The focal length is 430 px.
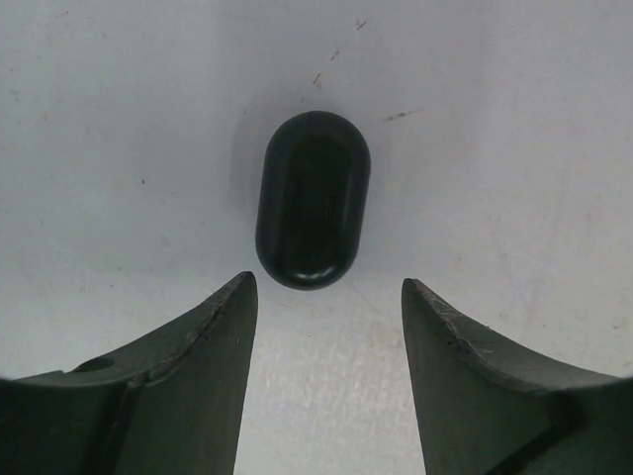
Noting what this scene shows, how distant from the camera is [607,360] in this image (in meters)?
0.19

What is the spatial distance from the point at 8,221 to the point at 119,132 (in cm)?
5.8

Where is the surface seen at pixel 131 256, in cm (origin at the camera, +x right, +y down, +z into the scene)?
(-7.6, 0.8, 17.7)

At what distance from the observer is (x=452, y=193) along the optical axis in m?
0.18

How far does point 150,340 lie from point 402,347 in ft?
0.39

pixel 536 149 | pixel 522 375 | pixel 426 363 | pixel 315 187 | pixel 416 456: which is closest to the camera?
pixel 522 375

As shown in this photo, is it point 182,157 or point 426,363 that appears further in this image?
point 182,157

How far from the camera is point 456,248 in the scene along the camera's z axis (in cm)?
17.9

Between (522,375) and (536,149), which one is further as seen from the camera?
(536,149)

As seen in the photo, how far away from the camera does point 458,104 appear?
0.17 metres

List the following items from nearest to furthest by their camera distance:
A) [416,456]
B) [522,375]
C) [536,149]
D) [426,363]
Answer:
[522,375], [426,363], [536,149], [416,456]

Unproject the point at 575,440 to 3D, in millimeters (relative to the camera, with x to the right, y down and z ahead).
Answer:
(32, 25, 51)

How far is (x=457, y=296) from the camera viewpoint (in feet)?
0.60

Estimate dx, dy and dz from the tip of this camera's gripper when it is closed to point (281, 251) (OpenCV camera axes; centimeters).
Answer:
(-1.6, -1.3, 0.8)

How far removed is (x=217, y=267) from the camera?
17.9 cm

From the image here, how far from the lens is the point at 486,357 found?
0.08 metres

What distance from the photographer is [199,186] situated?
0.569ft

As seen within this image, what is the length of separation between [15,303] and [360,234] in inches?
5.77

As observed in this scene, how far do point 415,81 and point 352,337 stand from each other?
0.360 feet

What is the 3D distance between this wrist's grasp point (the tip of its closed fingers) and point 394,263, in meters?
0.04

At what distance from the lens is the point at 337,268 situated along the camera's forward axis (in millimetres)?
161

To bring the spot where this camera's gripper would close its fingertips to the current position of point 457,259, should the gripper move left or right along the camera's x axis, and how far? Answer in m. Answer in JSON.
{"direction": "right", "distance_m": 0.057}

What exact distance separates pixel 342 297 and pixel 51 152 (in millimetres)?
130

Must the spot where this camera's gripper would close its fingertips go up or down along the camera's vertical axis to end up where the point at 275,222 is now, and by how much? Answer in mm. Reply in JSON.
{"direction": "up", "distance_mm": 24}

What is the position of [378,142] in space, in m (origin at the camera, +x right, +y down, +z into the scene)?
(0.025, -0.038, 0.172)

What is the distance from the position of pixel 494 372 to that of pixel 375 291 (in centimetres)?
10.9
